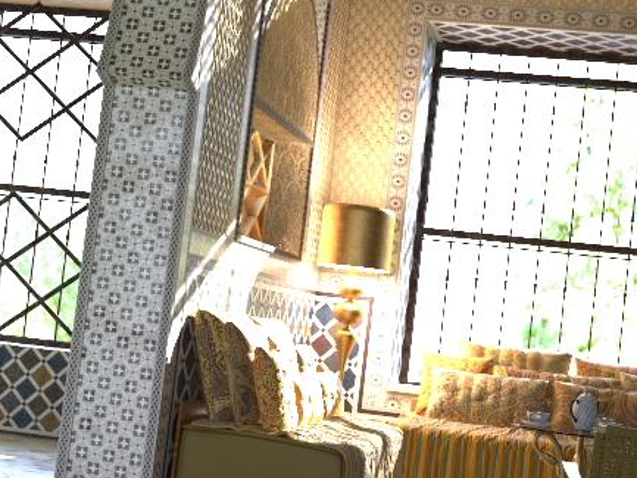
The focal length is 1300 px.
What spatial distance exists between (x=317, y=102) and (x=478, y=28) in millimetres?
2284

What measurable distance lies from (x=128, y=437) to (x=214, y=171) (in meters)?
2.11

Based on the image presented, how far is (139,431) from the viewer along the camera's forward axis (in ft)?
29.7

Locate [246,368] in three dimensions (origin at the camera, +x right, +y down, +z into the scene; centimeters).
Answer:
(-53, 95, 957)

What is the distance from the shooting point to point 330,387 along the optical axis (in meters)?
11.2

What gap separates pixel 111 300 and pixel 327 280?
16.6 ft

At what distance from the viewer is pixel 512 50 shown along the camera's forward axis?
1478 cm

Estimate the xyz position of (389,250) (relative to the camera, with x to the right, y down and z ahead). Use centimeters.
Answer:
(71, 12, 1301)

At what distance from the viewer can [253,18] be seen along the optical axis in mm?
10488

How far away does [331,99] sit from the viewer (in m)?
13.7

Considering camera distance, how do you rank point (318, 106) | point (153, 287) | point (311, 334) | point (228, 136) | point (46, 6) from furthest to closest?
1. point (46, 6)
2. point (311, 334)
3. point (318, 106)
4. point (228, 136)
5. point (153, 287)

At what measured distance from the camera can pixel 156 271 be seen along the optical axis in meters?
9.14

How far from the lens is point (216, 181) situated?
995 centimetres

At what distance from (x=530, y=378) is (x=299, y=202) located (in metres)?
2.91

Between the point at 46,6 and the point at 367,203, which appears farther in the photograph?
the point at 46,6

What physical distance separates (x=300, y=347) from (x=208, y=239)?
197cm

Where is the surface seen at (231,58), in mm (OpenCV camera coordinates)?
(-661, -1383, 10008)

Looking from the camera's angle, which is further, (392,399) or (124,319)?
(392,399)

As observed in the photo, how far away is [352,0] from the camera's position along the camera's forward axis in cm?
1422

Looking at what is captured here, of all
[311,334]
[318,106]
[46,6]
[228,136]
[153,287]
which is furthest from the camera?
[46,6]

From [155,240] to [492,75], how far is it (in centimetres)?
671

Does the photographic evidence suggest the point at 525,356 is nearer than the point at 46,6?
Yes

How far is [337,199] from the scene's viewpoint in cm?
1405
